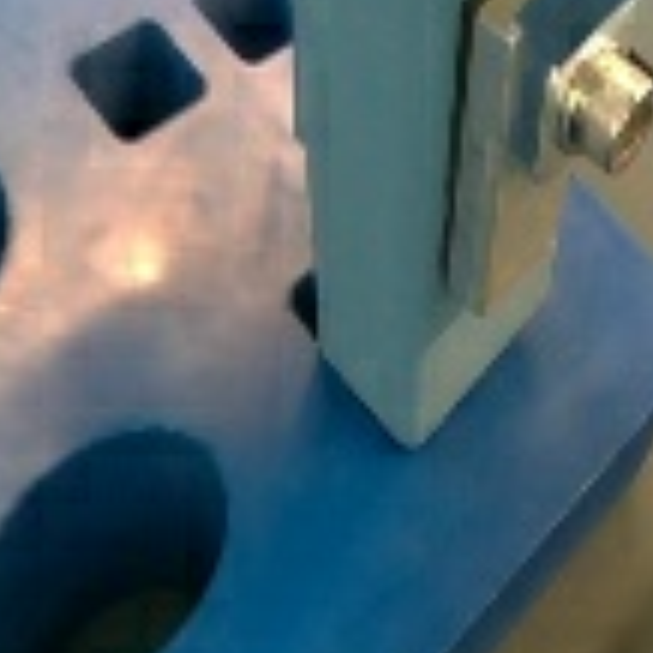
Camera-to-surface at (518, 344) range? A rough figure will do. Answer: 183mm.
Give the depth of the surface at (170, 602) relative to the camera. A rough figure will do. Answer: 204mm.
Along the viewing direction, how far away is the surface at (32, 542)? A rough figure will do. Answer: 165mm.
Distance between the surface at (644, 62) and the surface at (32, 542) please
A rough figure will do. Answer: 224mm.
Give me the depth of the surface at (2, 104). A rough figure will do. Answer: 196mm.
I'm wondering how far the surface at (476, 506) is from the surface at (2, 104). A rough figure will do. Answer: 114mm.
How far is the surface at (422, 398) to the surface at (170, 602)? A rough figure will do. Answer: 75mm.
